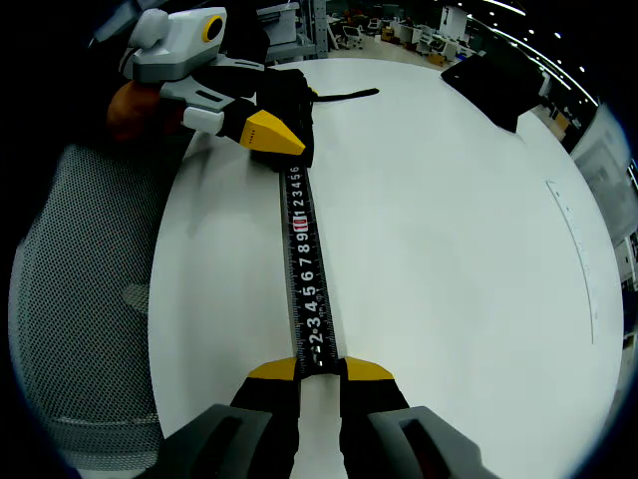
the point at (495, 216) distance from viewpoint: 159mm.
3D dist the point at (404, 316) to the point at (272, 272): 99mm.
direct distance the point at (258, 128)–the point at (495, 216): 234mm.
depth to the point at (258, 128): 134mm.
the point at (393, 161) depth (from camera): 186mm.
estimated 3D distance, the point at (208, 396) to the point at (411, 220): 214mm.
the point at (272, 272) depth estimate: 151mm.
